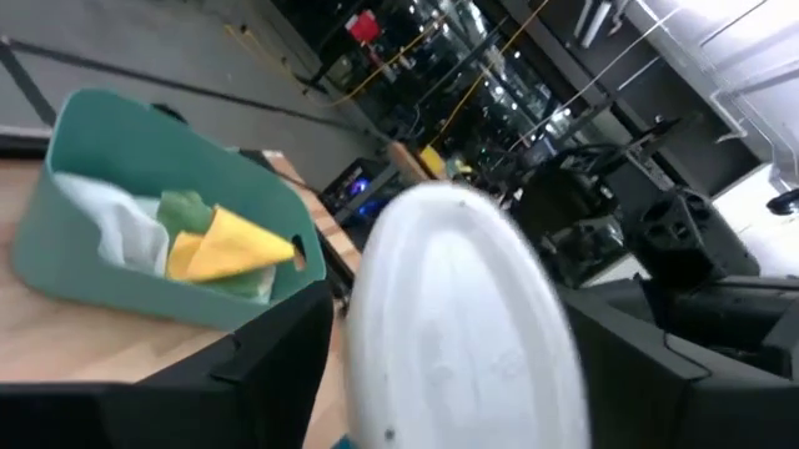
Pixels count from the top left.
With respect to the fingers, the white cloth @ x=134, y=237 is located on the left.
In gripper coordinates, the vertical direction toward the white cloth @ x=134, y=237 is down.
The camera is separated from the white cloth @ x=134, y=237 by 37.0 cm.
